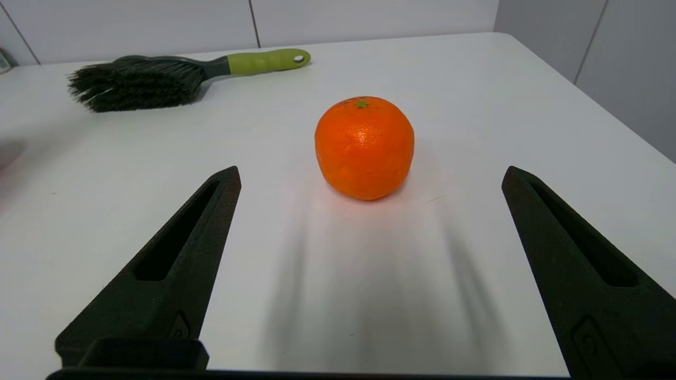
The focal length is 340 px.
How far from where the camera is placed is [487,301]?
6.94 inches

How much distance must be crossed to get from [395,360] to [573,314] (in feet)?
0.30

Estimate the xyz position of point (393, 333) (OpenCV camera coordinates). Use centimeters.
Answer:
(2.7, 6.9, 16.7)

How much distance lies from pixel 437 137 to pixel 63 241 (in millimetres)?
307

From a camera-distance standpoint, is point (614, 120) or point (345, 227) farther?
point (614, 120)

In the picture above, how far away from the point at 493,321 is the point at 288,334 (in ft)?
0.33

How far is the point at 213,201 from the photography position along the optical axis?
10.5 centimetres

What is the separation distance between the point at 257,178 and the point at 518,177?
0.21m

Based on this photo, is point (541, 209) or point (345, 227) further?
point (345, 227)

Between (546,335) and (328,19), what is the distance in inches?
21.29

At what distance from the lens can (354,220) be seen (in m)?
0.23

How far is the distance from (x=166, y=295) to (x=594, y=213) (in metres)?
0.25

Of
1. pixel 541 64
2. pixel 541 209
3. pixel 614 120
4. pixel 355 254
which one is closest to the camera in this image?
pixel 541 209

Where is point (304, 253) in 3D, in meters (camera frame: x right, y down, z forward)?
(-0.021, 0.038, 0.212)

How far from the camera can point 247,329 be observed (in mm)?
174

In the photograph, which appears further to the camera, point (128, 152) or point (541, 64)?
point (541, 64)

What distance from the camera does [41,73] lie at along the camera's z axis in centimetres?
58.7

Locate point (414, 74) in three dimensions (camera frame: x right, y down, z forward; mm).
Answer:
(100, -155, 448)

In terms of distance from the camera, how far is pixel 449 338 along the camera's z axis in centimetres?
16.2

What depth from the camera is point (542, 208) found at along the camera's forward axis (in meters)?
0.10

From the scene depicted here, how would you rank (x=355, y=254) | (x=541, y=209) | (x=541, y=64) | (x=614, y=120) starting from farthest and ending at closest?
(x=541, y=64)
(x=614, y=120)
(x=355, y=254)
(x=541, y=209)

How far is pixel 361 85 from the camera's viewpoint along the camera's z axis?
43.1 cm

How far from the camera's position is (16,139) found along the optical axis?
38.1cm
